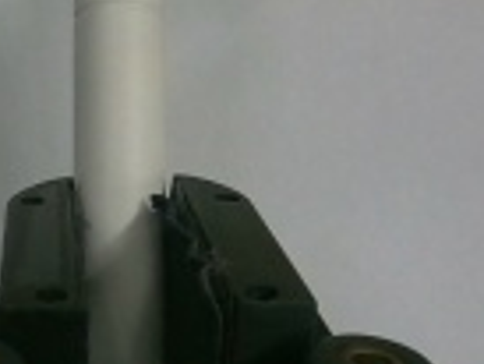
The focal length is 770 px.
Is point (72, 315) set back farther from the camera than point (61, 68)? True or false?
false
Camera distance of the white pen at (118, 61)?
Roughly 87 millimetres from the viewpoint.
Could you estimate how far point (471, 164) is from the camera?
That's 173 millimetres.
Checking: how far is point (365, 287) from my camera right now?
About 158 millimetres from the camera.
Depth estimate for point (295, 182), please.
I'd estimate 162 millimetres.
i need the depth for point (326, 245)
Roughly 159 millimetres from the viewpoint.
